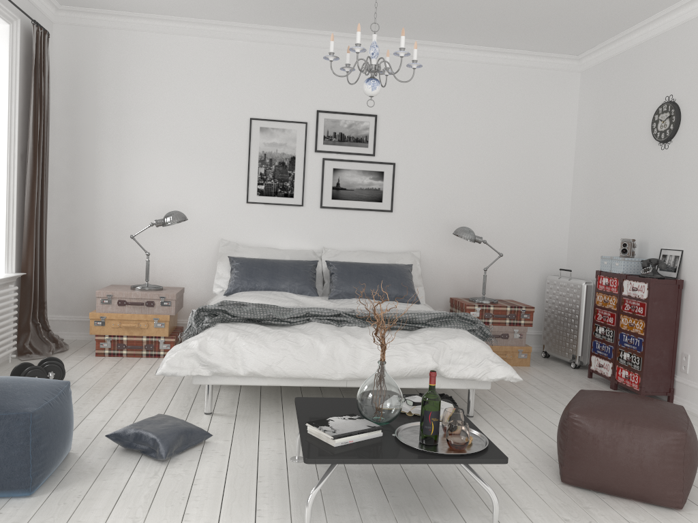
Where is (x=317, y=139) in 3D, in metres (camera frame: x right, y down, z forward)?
(-0.31, -1.18, 5.85)

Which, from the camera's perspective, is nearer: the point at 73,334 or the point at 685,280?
the point at 685,280

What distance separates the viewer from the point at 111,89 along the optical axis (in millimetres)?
5584

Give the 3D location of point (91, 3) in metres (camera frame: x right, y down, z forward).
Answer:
(-2.25, -2.27, 5.29)

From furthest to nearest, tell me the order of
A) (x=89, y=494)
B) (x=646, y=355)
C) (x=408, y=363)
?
(x=646, y=355), (x=408, y=363), (x=89, y=494)

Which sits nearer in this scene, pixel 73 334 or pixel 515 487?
pixel 515 487

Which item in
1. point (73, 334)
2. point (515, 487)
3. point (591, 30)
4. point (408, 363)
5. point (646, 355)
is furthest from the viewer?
point (73, 334)

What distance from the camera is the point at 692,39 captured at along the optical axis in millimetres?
4534

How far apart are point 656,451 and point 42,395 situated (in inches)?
108

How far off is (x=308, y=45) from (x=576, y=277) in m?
3.49

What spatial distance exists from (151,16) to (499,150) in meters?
3.56

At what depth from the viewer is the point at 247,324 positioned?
3.93 metres

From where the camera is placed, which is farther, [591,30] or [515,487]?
[591,30]

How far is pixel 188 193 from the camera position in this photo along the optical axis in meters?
5.74

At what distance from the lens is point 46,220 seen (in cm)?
525

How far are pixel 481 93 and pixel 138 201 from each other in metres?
3.51

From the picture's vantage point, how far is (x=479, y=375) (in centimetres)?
369

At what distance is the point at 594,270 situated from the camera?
5752 millimetres

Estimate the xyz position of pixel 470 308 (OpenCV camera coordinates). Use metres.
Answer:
(1.09, 0.42, 5.44)

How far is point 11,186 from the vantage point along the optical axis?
4.79 metres

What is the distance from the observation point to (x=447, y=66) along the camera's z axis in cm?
598

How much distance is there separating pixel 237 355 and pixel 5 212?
99.5 inches

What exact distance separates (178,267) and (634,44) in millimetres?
4570
